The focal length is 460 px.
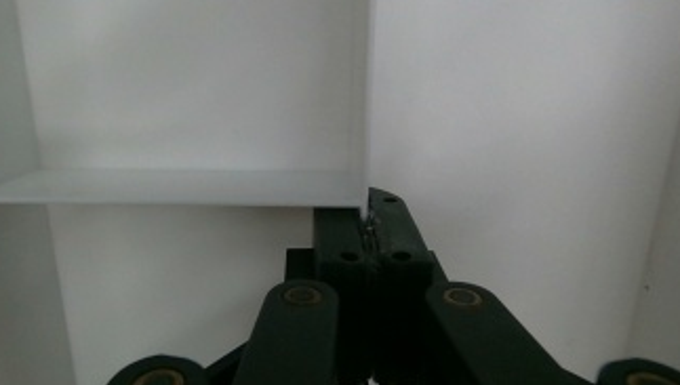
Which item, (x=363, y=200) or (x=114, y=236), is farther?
(x=114, y=236)

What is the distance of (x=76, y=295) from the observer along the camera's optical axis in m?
0.16

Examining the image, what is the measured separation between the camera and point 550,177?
0.536 feet

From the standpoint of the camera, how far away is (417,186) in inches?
6.24

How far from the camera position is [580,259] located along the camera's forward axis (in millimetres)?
171

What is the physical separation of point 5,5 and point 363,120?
103 mm

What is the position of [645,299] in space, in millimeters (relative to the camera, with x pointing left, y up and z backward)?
(-113, -40, -174)

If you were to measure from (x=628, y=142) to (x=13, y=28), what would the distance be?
19.8 cm

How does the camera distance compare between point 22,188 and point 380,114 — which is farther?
point 380,114

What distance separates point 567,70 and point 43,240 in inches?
7.09

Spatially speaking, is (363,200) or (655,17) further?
(655,17)

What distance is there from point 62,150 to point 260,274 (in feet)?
0.25

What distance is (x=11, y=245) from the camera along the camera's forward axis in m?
0.13

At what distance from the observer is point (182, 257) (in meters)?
0.16

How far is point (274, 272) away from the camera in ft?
0.52

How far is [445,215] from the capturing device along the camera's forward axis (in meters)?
0.16

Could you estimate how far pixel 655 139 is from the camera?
0.16 meters

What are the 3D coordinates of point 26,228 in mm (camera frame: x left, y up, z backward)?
(97, -11, -135)

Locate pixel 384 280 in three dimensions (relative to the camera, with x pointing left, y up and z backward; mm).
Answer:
(-8, -16, -83)

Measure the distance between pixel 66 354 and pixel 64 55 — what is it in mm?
105

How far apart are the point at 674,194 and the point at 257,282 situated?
149 millimetres
